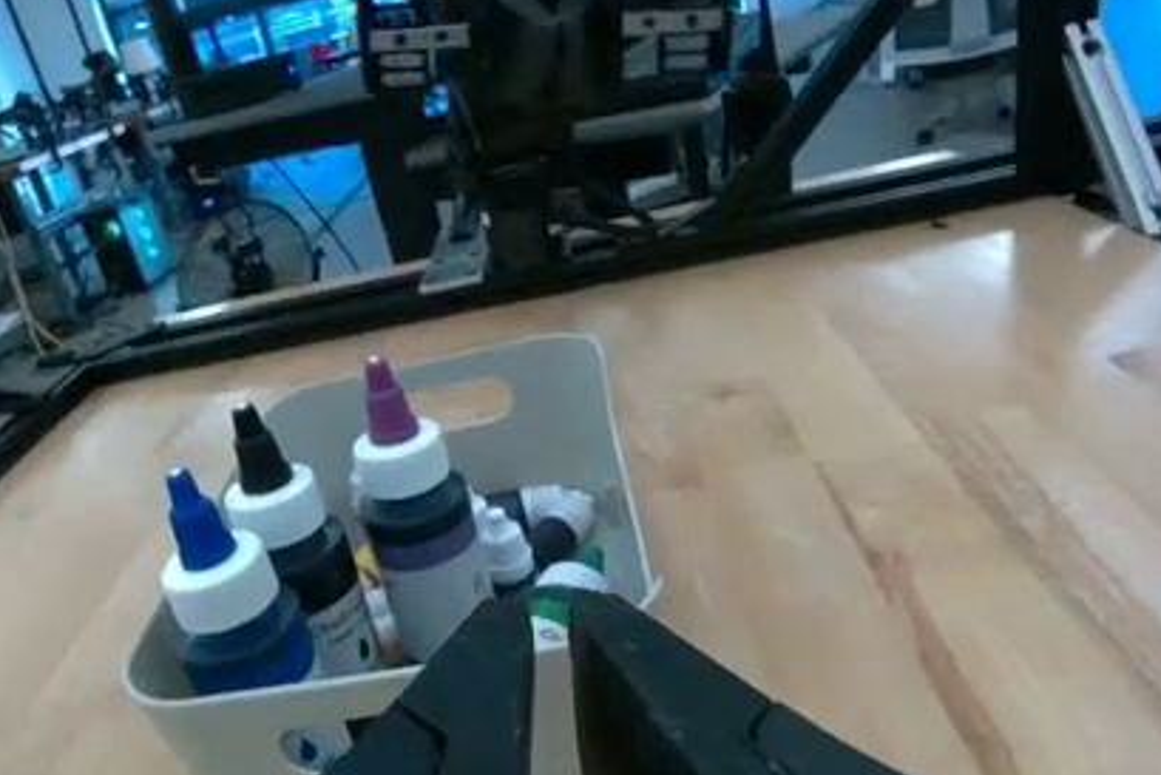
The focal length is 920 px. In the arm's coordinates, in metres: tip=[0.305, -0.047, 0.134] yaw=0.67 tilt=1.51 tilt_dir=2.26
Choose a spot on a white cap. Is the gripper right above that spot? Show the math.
White cap: at (217, 597)
Spot straight below the gripper: below the image
Offset right in the image ≈ -0.080 m
Offset up in the image ≈ 0.099 m
Image right, in the arm's axes = (cos(yaw), sin(yaw)) = (cos(0.67), sin(0.67)) = (0.784, 0.621)
Image up, in the arm's axes = (-sin(yaw), cos(yaw)) = (-0.621, 0.784)
Move = offset right × image right + offset up × image up = -0.080 × (0.784, 0.621) + 0.099 × (-0.621, 0.784) = (-0.124, 0.028) m
New position = tip + move = (0.305, -0.047) + (-0.124, 0.028) = (0.181, -0.019) m
Distance to move = √((-0.124)² + 0.028²) = 0.127 m
Lined up (within 0.02 m)? 0.127 ≥ 0.02, so no
